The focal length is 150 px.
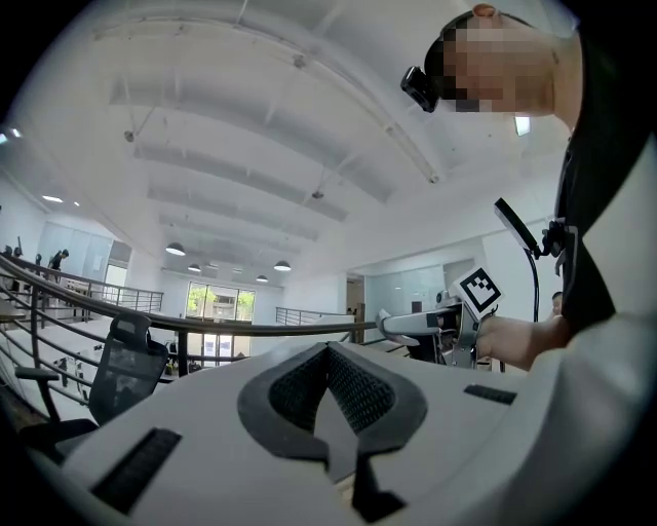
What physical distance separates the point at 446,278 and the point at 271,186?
524.7 cm

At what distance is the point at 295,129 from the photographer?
2009 mm

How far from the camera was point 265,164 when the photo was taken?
2.770 metres

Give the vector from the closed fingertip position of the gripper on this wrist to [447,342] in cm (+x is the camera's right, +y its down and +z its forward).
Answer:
(16.4, 6.2, 7.1)

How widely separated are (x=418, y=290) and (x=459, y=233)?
8.986 feet

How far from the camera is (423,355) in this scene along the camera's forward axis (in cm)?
20.8

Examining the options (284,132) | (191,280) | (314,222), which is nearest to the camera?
(284,132)

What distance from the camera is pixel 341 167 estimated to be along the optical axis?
2.466m

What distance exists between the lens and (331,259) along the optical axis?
15.405 ft

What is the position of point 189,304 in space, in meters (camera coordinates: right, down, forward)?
(-6.222, 1.818, 5.430)

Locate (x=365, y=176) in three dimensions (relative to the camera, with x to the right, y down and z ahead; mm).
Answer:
(752, -1790, 2875)

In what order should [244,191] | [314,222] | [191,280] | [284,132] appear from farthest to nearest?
[191,280], [314,222], [244,191], [284,132]

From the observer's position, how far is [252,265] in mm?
6821

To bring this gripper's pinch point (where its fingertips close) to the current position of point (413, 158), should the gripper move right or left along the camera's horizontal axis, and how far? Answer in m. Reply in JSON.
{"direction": "right", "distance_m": 1.346}

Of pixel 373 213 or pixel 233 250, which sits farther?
pixel 233 250

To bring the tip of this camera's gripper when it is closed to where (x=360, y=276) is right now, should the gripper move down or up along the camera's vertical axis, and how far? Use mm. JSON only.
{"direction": "down", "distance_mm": 439}

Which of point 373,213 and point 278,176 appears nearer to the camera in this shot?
point 278,176

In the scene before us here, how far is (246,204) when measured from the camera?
399.0 centimetres

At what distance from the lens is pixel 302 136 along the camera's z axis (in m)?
2.113

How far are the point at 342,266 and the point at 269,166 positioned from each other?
301.9cm

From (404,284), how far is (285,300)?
5195mm

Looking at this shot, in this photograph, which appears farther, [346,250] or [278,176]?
[346,250]

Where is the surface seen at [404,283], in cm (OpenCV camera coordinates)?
(250.0, 63.2, 479.8)

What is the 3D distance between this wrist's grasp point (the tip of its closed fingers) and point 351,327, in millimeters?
1494

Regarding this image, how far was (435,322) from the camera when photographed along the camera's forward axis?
180 millimetres

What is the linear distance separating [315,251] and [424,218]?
3.677m

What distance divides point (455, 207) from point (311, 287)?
4.966 metres
